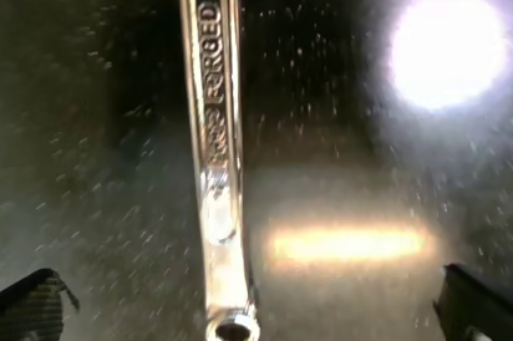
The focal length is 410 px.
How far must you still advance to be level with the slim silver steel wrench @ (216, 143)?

2.3 centimeters

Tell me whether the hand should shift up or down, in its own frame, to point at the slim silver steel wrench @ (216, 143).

up

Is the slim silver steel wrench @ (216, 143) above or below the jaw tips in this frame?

above

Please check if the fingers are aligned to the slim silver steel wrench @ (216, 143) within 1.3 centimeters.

no

